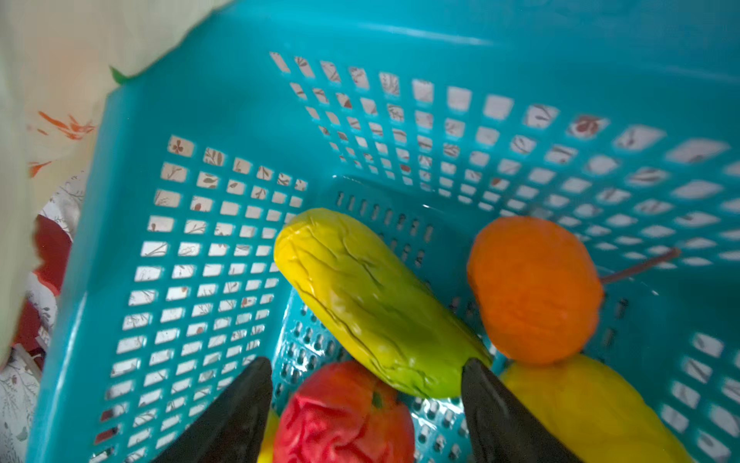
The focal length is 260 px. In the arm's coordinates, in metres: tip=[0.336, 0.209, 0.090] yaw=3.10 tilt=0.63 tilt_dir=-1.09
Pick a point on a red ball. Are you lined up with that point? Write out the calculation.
Red ball: at (343, 413)
Spot straight below the gripper: (384, 345)
Gap right in the image ≈ -0.017 m
Gap up in the image ≈ -0.029 m
Image right, in the arm's axes = (cos(yaw), sin(yaw)) = (cos(3.10), sin(3.10)) = (-0.999, 0.042)
Image up, in the arm's axes = (-sin(yaw), cos(yaw)) = (-0.042, -0.999)
Move = gap right × image right + gap up × image up = -0.017 × (-0.999, 0.042) + (-0.029) × (-0.042, -0.999) = (0.018, 0.028) m
Target = tip + move = (0.336, 0.209) + (0.018, 0.028) = (0.354, 0.237) m
Length of the move = √(0.018² + 0.028²) = 0.033 m
Lined up (within 0.02 m)? 0.033 ≥ 0.02, so no
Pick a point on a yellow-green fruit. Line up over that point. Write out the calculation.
Yellow-green fruit: at (372, 305)
Spot straight below the gripper: (384, 345)
Gap right in the image ≈ -0.005 m
Gap up in the image ≈ 0.017 m
Image right, in the arm's axes = (cos(yaw), sin(yaw)) = (cos(3.10), sin(3.10)) = (-0.999, 0.042)
Image up, in the arm's axes = (-sin(yaw), cos(yaw)) = (-0.042, -0.999)
Move = gap right × image right + gap up × image up = -0.005 × (-0.999, 0.042) + 0.017 × (-0.042, -0.999) = (0.004, -0.017) m
Target = tip + move = (0.336, 0.209) + (0.004, -0.017) = (0.340, 0.192) m
Length of the move = √(0.004² + (-0.017)²) = 0.017 m
Lined up before the move (within 0.02 m)? 0.017 < 0.02, so yes
